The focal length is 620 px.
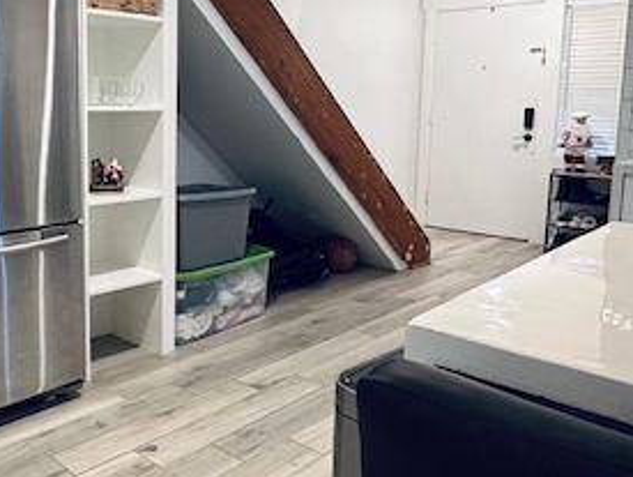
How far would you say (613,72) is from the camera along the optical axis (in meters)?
5.22

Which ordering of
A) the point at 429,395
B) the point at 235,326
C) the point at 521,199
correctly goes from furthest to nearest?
the point at 521,199 > the point at 235,326 > the point at 429,395

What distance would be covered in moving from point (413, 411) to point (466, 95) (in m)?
5.43

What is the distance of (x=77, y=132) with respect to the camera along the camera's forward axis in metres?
2.27

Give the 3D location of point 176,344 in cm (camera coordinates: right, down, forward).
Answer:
(-72, 52, 315)

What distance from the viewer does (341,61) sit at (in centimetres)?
510

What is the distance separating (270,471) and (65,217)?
1.15 metres

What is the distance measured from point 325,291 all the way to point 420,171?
241 centimetres

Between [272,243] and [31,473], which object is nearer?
[31,473]

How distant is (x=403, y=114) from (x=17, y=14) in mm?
4477

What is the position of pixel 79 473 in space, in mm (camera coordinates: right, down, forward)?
(-792, 769, 2054)

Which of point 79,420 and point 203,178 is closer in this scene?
point 79,420

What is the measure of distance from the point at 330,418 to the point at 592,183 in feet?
11.4

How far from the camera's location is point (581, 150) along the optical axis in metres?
5.33

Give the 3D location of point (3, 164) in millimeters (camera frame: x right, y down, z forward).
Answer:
(-1109, -252, 2014)

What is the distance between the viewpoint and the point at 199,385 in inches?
109

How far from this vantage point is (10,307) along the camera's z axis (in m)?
2.15

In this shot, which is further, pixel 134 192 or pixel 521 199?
pixel 521 199

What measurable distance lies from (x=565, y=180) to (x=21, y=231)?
4371mm

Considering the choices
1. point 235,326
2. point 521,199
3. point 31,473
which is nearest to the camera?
point 31,473

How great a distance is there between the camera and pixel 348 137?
3.94 meters

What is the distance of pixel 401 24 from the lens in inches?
227

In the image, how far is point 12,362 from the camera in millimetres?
2203
